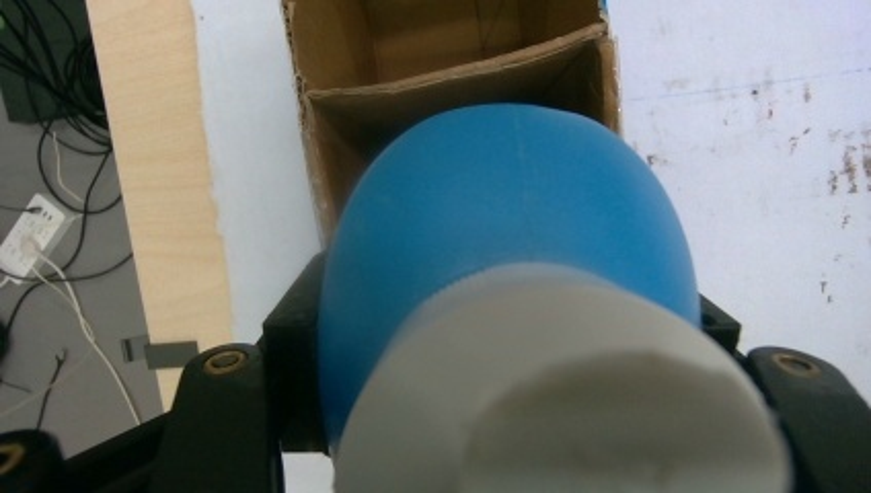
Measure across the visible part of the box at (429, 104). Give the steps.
Physical span ≈ 9.9 cm
Edges: (300, 122), (615, 79)
Span in pixels = √((615 - 300)² + (122 - 79)²) = 318 px
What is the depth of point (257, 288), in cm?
32.9
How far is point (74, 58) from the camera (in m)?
0.95
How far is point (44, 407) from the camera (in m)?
1.12
